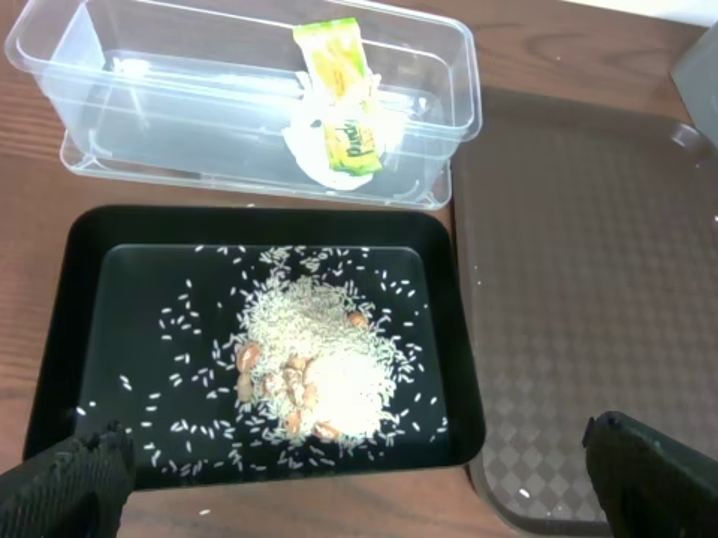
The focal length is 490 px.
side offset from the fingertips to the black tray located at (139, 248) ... 164 mm to the left.
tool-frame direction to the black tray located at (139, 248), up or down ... Down.
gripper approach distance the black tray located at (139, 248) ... 267 mm.
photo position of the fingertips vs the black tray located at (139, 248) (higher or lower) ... Lower.
